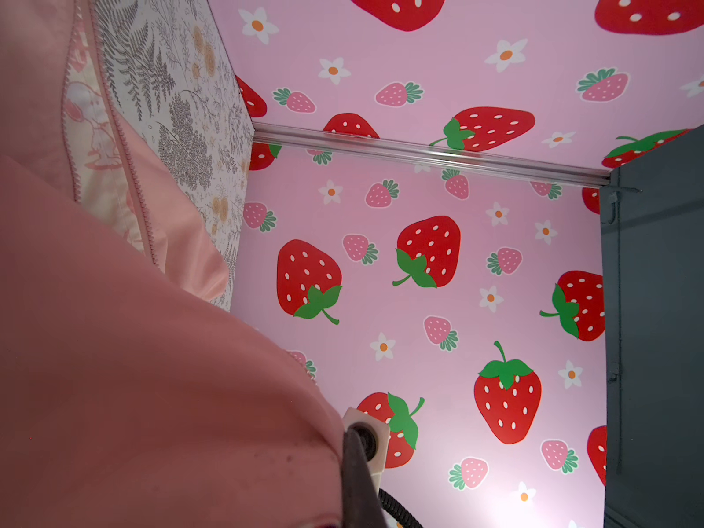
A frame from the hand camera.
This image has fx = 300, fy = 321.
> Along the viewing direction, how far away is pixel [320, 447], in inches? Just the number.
3.1
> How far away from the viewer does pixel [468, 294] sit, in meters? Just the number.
0.760
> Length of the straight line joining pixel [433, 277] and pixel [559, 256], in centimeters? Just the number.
34.1
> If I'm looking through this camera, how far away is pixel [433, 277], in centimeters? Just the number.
76.1
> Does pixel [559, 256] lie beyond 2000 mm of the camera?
No.
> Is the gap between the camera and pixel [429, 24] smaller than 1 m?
Yes.
